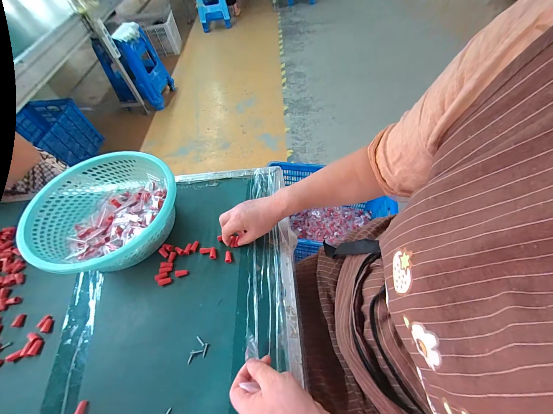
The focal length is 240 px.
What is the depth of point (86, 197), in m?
0.446
